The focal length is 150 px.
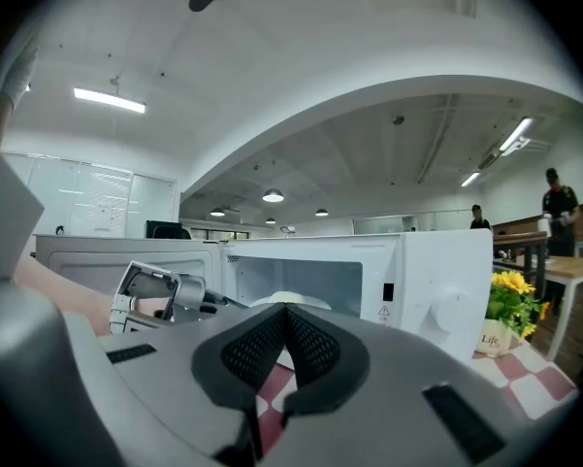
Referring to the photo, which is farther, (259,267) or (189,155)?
(189,155)

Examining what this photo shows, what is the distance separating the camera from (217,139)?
2008 millimetres

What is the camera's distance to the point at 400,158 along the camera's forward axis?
11.187 ft

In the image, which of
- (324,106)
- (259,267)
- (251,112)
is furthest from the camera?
(251,112)

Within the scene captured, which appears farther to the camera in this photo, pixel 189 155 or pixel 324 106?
pixel 189 155

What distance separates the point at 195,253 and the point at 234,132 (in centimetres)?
212.2

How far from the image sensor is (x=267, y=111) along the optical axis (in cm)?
136.4

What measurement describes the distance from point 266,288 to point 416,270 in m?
0.418

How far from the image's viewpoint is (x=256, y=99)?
5.008 ft

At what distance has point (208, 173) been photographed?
2.064 m

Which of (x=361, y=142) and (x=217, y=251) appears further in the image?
(x=361, y=142)

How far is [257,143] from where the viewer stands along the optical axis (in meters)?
1.492

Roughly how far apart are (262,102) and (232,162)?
2.902ft

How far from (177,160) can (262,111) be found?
2.494m

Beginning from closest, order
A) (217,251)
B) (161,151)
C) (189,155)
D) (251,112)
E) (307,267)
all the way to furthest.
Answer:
(217,251) → (307,267) → (251,112) → (161,151) → (189,155)

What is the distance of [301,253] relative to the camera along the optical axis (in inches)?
8.64

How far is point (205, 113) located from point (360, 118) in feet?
10.116

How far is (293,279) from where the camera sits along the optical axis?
51.8 centimetres

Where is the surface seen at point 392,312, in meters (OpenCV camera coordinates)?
(0.121, 0.094, 0.144)

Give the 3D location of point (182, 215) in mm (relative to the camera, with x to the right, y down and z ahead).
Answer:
(-3975, -683, 4612)

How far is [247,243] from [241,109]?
243.3 centimetres

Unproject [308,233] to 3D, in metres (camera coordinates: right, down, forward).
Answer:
(0.754, 0.000, 6.291)

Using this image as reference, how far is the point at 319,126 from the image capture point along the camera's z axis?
2.549m
